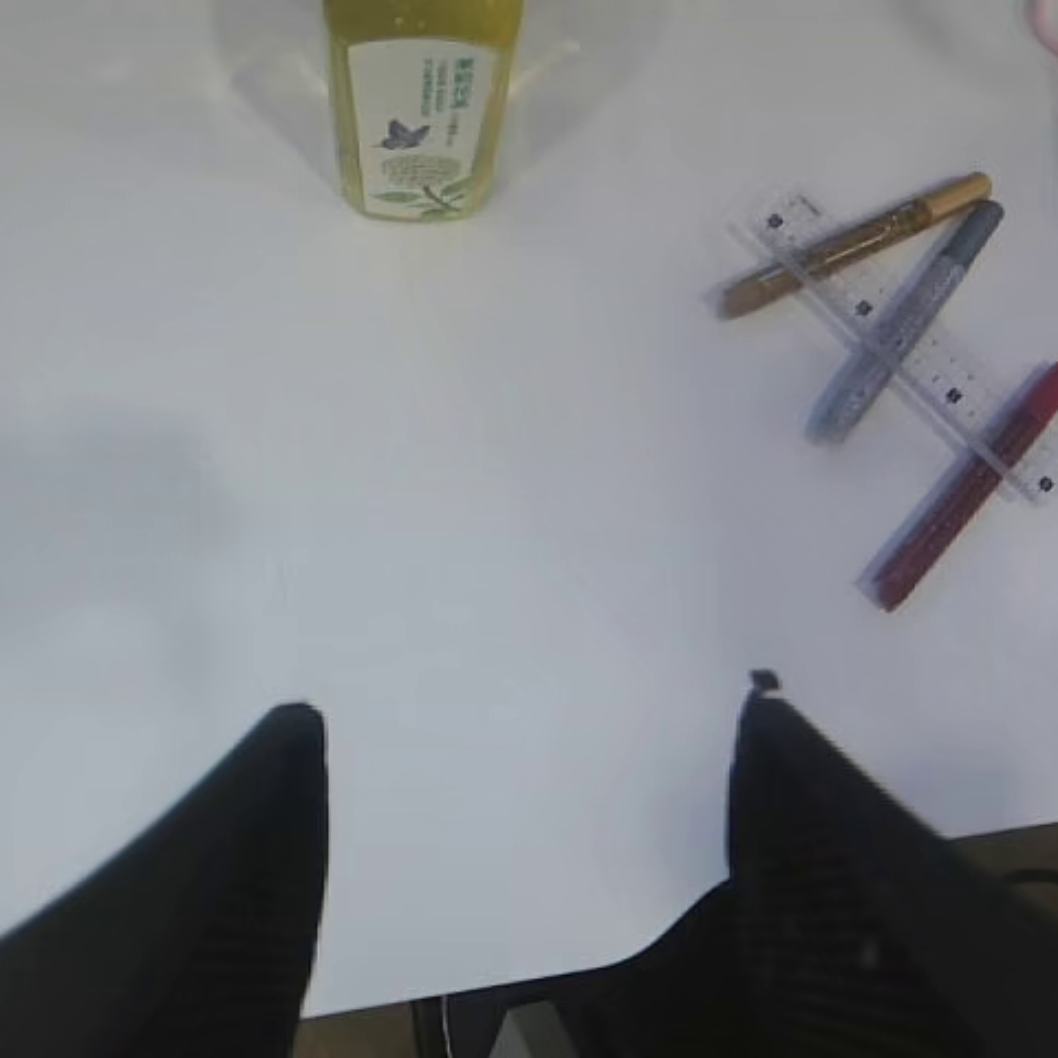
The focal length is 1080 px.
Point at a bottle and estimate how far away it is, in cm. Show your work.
Location: (417, 67)
Edge pixels: (336, 111), (503, 111)
Apparent size = 503 - 336 = 167 px
Physical size ≈ 5.4 cm
Depth = focal length · physical size / apparent size = 1080 · 5.4 / 167 = 34.9 cm
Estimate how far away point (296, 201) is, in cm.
43.0
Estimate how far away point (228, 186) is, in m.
0.428
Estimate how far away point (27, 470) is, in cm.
40.1
